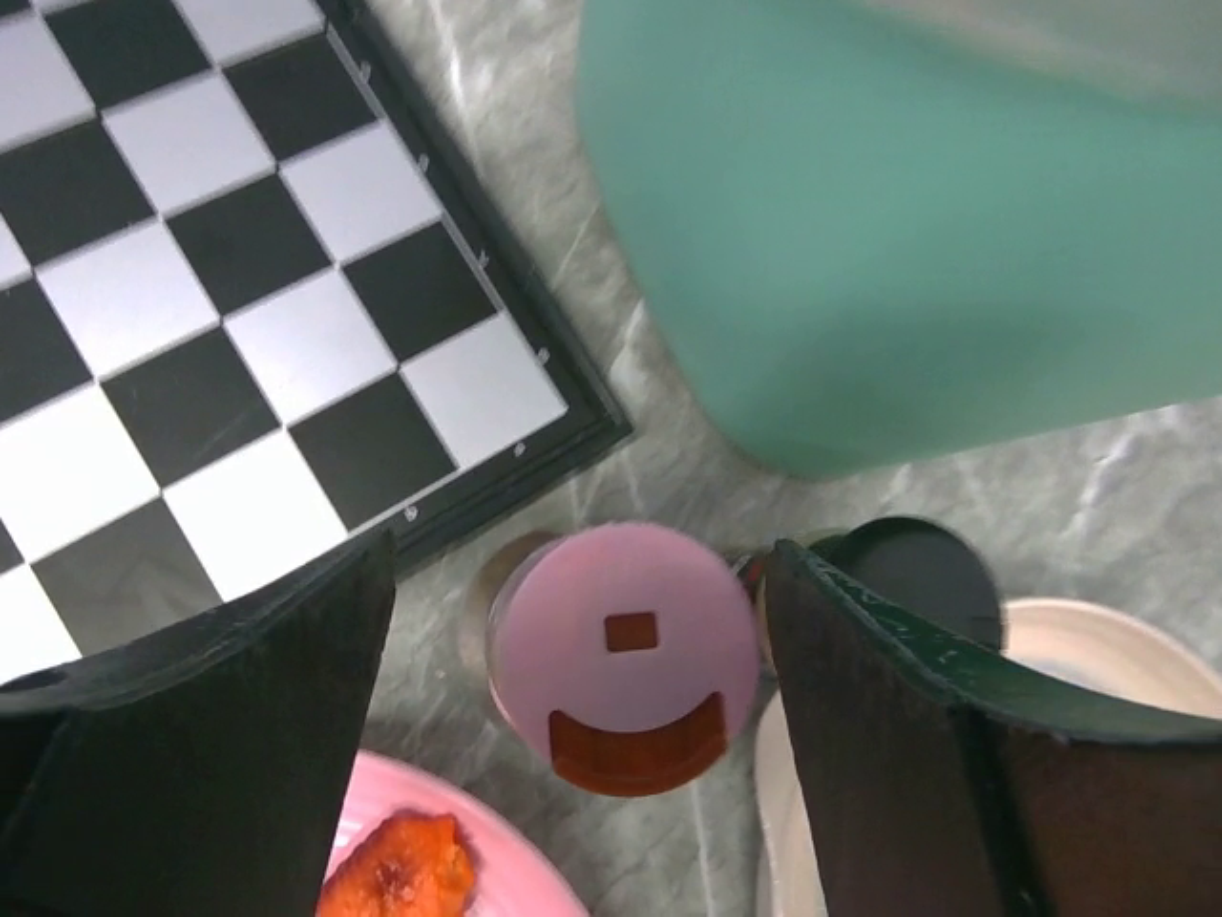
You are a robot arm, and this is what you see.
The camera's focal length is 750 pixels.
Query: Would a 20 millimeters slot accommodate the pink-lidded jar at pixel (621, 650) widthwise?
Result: No.
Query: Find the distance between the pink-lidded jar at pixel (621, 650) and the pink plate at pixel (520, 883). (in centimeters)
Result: 11.3
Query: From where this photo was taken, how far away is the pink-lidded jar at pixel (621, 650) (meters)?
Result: 0.129
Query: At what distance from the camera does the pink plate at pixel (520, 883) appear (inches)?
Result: 8.0
